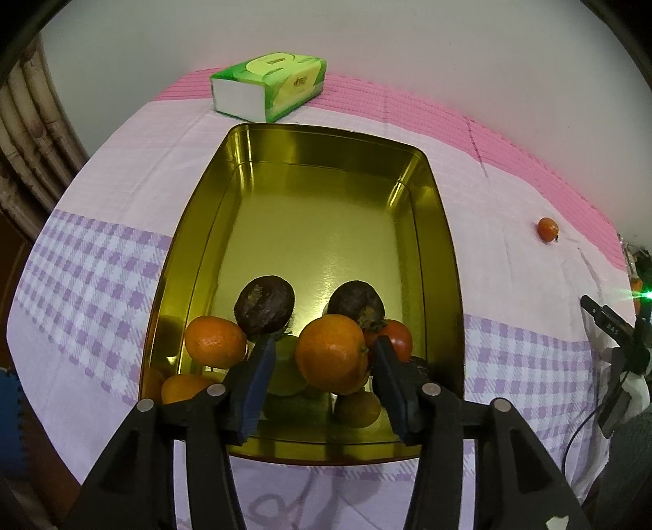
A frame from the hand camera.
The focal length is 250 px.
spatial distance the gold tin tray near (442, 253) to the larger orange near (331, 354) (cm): 10.8
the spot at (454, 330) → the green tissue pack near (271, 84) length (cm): 28.3
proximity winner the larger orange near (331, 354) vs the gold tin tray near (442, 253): larger orange
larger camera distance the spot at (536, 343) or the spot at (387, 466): spot at (536, 343)
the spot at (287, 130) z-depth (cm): 18.8
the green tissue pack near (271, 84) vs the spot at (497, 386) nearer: spot at (497, 386)
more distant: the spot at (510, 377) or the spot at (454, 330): spot at (510, 377)
